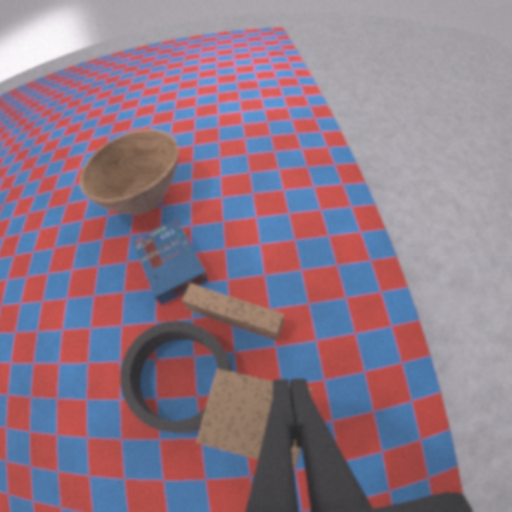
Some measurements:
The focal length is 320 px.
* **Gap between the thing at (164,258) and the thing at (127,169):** 1.2 inches
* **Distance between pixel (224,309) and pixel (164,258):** 3.3 inches
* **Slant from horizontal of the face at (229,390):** 0 degrees
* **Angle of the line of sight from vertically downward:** 32 degrees
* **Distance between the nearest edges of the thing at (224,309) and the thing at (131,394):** 0.7 inches
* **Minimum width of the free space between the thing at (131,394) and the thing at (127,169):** 5.0 inches
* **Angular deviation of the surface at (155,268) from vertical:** 90 degrees
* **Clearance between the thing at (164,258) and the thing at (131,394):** 1.1 inches
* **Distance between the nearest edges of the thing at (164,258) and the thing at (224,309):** 0.2 inches
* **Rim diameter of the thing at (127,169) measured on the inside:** 4.4 inches
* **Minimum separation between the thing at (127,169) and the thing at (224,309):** 4.0 inches
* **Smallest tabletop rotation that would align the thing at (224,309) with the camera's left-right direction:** 21 degrees
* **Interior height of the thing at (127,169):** 2.2 inches
